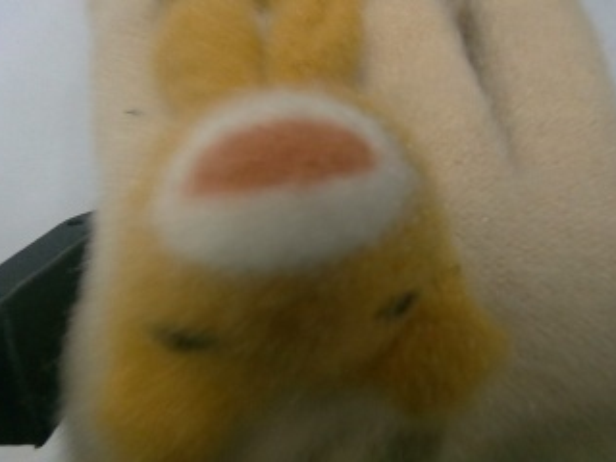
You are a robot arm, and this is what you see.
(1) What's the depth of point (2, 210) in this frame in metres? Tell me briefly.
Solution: Approximately 0.107 m.
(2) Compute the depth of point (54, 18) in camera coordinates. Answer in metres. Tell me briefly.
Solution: Close to 0.119 m.
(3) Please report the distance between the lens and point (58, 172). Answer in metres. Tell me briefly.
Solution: Maybe 0.109 m.
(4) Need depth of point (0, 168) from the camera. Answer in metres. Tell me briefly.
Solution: Depth: 0.110 m.
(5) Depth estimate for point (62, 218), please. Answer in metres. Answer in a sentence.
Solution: It's about 0.106 m away.
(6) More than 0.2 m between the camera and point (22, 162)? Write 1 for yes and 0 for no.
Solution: 0
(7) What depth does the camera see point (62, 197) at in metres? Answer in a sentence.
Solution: The depth is 0.108 m.
